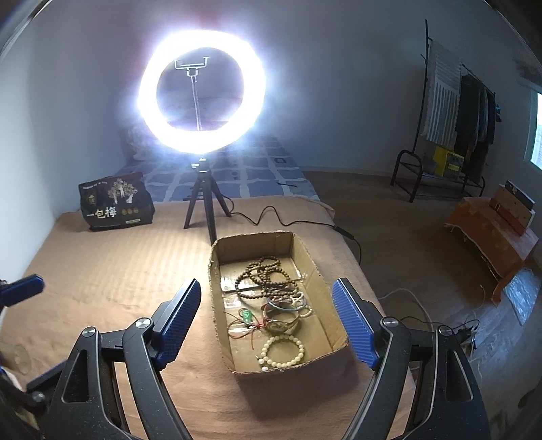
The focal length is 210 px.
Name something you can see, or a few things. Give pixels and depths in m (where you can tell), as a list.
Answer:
- shallow cardboard box (313, 267): 0.355 m
- black tripod (209, 201): 0.458 m
- watch (280, 323): 0.288 m
- cream bead bracelet (283, 350)
- clothes rack (454, 129)
- black printed bag (115, 202): 0.479 m

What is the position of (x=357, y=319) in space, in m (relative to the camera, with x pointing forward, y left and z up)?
(0.080, -0.040, -0.042)

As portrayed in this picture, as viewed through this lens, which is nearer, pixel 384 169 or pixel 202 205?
pixel 202 205

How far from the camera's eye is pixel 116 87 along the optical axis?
751 millimetres

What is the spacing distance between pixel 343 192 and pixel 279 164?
0.72 metres

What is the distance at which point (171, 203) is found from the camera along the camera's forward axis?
2.058 ft

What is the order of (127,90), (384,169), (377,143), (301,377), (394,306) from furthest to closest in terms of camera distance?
(384,169) > (377,143) > (127,90) > (394,306) > (301,377)

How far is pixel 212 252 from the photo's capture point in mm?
367

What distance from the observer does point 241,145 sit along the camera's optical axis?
126.3 centimetres

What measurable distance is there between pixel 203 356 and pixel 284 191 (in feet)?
1.97

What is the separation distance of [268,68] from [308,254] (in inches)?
60.48

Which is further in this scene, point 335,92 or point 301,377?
point 335,92

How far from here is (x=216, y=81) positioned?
317mm

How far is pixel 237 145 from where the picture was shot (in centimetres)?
126.8

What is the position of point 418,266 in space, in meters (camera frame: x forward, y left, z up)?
(0.876, -0.803, -0.218)

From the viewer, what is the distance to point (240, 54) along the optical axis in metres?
0.28

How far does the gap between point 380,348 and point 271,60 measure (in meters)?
1.75

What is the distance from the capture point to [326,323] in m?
0.30
